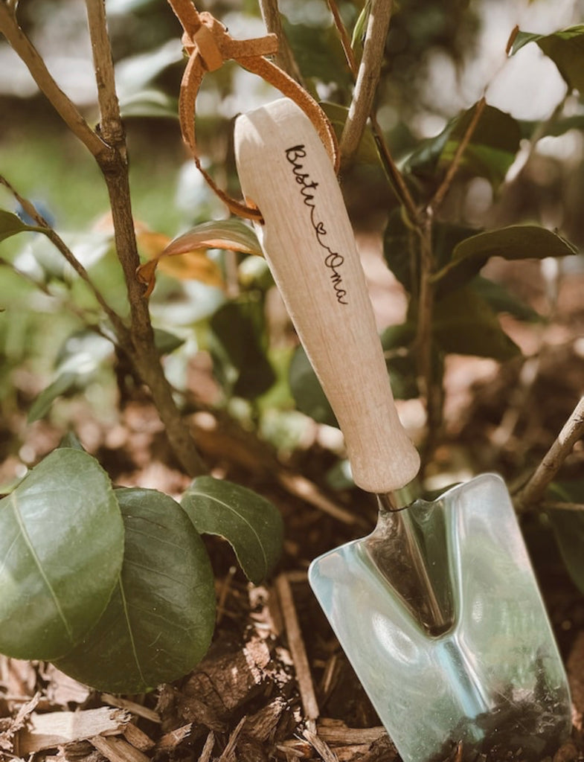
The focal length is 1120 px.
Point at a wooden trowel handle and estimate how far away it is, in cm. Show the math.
Pixel: (323, 285)
Edges: (262, 108), (393, 489)
Size in the image = sqrt((393 - 262)^2 + (489 - 108)^2) = 403 px
Real size ≈ 12.5 cm
Distance = focal length * real size / size in the image = 1120 * 12.5 / 403 = 34.7 cm
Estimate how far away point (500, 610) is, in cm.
40.0
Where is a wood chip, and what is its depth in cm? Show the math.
Pixel: (297, 648)
Edges: (280, 575), (314, 719)
Size in the image = sqrt((314 - 280)^2 + (719 - 575)^2) = 148 px
Real size ≈ 5.6 cm
Distance = focal length * real size / size in the image = 1120 * 5.6 / 148 = 42.4 cm
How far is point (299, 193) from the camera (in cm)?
33.6
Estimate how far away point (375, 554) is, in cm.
40.6
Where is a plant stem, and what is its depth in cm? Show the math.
Pixel: (425, 330)
Edges: (425, 211), (428, 449)
Size in the image = sqrt((428 - 425)^2 + (449 - 211)^2) = 238 px
Real size ≈ 9.4 cm
Distance = focal length * real size / size in the image = 1120 * 9.4 / 238 = 44.2 cm
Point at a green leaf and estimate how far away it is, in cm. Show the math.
Pixel: (151, 603)
Edges: (125, 693), (176, 504)
Size in the image = sqrt((176 - 125)^2 + (693 - 504)^2) = 196 px
Real size ≈ 6.3 cm
Distance = focal length * real size / size in the image = 1120 * 6.3 / 196 = 36.0 cm
